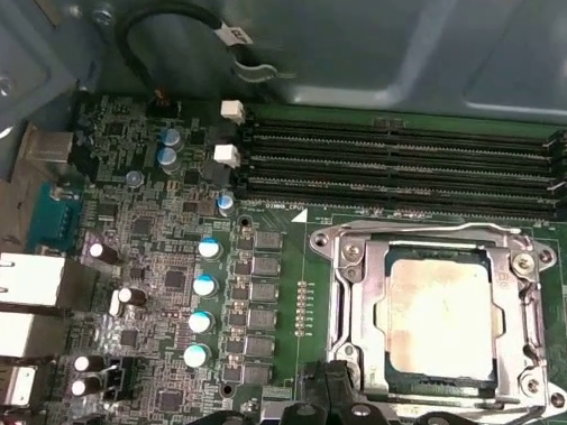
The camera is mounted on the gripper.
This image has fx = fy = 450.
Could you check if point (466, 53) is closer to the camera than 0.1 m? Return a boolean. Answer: false
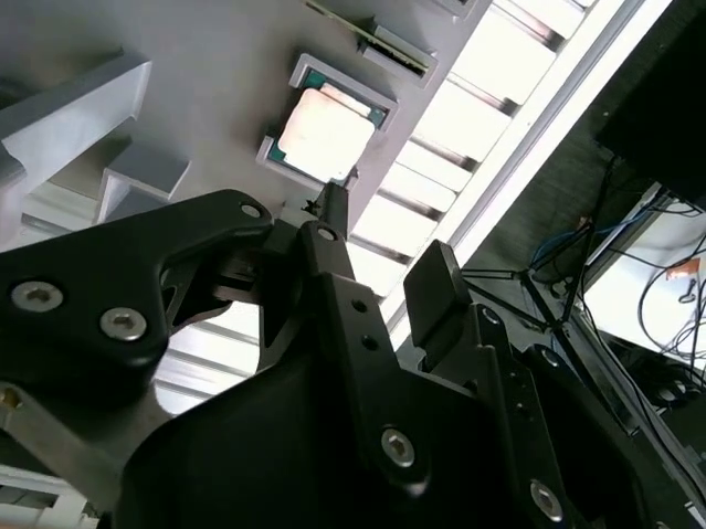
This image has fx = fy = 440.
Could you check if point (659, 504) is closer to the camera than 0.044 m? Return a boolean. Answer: false
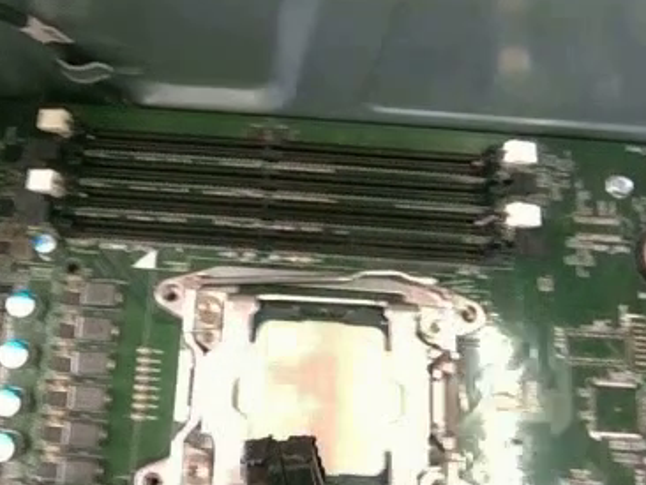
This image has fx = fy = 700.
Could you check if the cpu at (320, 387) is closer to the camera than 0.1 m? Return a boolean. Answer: false
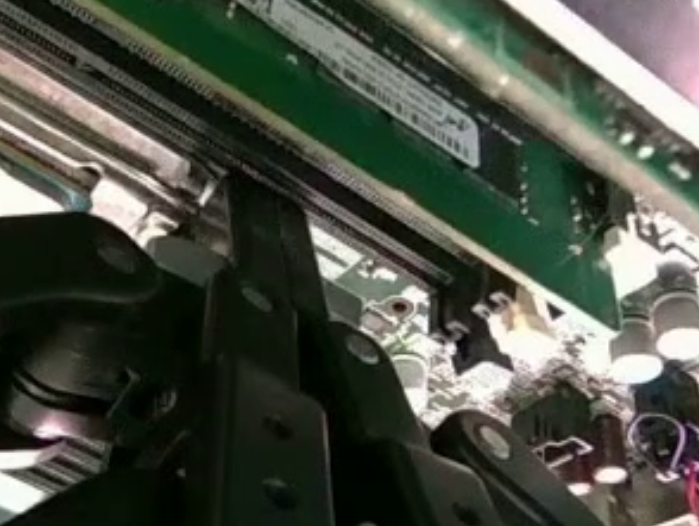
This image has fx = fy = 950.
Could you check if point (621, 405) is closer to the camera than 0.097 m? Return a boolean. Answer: false
